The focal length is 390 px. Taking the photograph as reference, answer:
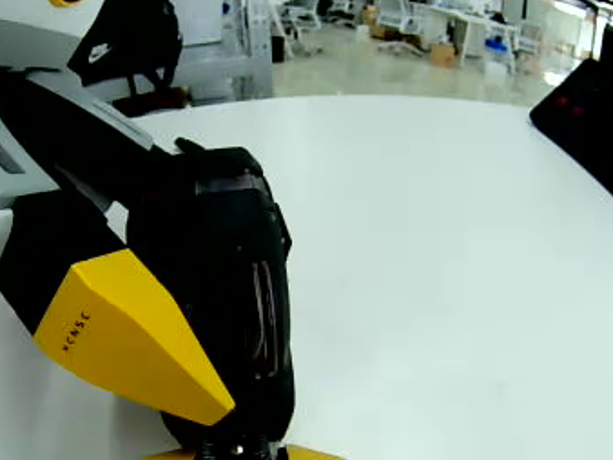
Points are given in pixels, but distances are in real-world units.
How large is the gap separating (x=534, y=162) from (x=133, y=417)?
389 mm

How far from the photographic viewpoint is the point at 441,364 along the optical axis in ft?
0.517

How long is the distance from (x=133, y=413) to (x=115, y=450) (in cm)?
1.8

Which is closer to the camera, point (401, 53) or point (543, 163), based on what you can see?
point (543, 163)

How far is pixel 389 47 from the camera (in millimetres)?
4065

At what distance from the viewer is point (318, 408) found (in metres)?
0.140

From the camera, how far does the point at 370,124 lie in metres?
0.374

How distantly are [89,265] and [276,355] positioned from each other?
5.8cm

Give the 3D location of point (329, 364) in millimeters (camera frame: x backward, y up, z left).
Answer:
(-157, -57, -11)

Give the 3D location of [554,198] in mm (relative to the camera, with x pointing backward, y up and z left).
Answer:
(-281, 31, -215)

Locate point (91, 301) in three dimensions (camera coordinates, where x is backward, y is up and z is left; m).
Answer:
(-0.069, -0.015, 0.044)

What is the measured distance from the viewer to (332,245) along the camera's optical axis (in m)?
0.220

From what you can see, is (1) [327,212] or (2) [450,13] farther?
(2) [450,13]

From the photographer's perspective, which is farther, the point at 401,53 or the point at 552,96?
the point at 401,53

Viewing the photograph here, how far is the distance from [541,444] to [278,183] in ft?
0.750

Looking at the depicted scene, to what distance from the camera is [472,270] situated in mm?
207

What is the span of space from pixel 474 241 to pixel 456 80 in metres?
3.676

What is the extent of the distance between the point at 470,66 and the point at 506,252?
174.60 inches

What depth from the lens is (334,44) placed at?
159.58 inches

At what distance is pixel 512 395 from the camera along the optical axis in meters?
0.143

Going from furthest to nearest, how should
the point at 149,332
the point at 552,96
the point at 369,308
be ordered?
1. the point at 552,96
2. the point at 369,308
3. the point at 149,332

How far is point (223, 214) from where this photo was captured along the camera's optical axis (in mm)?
106

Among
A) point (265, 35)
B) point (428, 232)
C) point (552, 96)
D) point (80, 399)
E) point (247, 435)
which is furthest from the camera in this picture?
point (265, 35)
